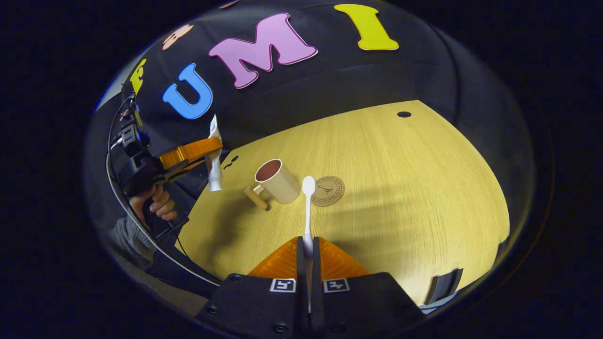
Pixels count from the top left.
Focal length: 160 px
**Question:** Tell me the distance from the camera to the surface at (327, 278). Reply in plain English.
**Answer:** I'd estimate 7.4 cm.

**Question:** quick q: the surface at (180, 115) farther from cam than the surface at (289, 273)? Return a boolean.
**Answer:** true

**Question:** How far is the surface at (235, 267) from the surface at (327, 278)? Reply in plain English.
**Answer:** 33.5 cm or so.

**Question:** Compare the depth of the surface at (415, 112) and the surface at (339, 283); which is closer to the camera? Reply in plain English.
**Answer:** The surface at (339, 283) is closer.

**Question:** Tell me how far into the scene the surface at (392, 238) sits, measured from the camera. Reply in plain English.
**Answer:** Roughly 19.5 cm.

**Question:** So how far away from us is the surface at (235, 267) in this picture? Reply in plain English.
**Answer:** Roughly 28.4 cm from the viewpoint.

